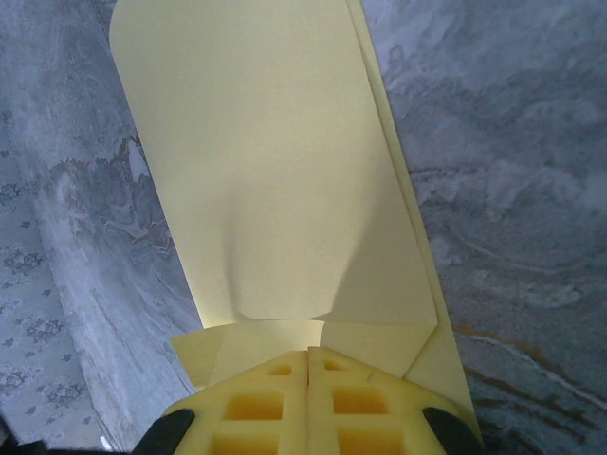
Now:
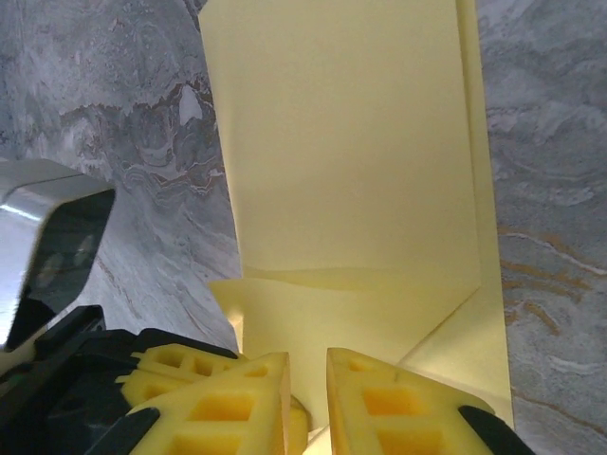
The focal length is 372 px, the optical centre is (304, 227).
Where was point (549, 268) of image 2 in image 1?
[534, 389]
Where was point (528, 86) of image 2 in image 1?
[467, 139]
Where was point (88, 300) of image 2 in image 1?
[103, 350]
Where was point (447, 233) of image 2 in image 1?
[401, 326]
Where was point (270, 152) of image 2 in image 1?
[211, 214]
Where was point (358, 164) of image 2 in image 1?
[293, 233]
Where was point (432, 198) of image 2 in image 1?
[378, 281]
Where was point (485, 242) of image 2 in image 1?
[447, 343]
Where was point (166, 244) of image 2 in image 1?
[147, 303]
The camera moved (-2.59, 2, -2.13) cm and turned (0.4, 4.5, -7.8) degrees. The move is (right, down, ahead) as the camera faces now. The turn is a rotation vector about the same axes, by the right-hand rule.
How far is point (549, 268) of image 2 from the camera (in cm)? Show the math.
Same point in image 1: (534, 389)
Lens distortion: small
With the camera's turn undone = (534, 389) rotated by (-0.4, -4.5, 7.8) degrees = (473, 412)
Parallax in y = 412 − 268 = 144 px
Pixels from centre = 412 − 227 = 185 px
Depth = (focal length × move down − pixels from centre × move ahead) ÷ parallax = (372 × 2 − 185 × (-2.13)) ÷ 144 = (744 − (-394.05)) ÷ 144 = 1138.05 ÷ 144 = 7.9 cm
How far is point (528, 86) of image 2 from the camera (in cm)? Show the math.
Same point in image 1: (467, 139)
Lens distortion: small
With the camera's turn undone = (467, 139) rotated by (-0.4, -4.5, 7.8) degrees = (443, 165)
Parallax in x = 443 − 528 = -85 px
Pixels from centre = 443 − 304 = 139 px
Depth = (focal length × move right − pixels from centre × move ahead) ÷ parallax = (372 × (-2.59) − 139 × (-2.13)) ÷ (-85) = (-963.48 − (-296.07)) ÷ (-85) = -667.41 ÷ (-85) = 7.9 cm
